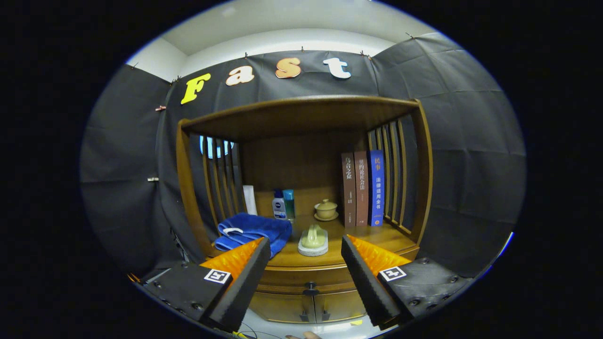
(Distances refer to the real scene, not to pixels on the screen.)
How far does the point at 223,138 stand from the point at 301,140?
0.295m

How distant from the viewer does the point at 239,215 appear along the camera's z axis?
424 mm

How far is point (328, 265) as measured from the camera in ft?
0.901

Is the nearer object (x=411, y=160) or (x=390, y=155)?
(x=390, y=155)

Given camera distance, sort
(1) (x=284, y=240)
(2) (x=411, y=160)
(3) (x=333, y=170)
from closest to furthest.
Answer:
(1) (x=284, y=240)
(3) (x=333, y=170)
(2) (x=411, y=160)

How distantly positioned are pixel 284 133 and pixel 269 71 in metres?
0.866

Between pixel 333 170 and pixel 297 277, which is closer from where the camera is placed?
pixel 297 277

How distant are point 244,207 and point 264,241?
0.474m

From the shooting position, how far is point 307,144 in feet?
1.953

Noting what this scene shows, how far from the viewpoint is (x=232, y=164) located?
0.512 metres

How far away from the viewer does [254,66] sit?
35.27 inches

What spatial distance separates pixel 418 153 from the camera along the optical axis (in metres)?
0.272

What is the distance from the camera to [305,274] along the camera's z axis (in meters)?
0.263

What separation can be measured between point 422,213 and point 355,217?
223mm

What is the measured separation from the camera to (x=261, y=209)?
63.1 cm

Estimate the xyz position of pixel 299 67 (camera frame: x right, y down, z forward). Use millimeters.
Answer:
(-43, -965, 904)

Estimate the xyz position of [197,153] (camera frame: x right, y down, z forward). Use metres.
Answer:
(-0.754, -0.181, 0.879)
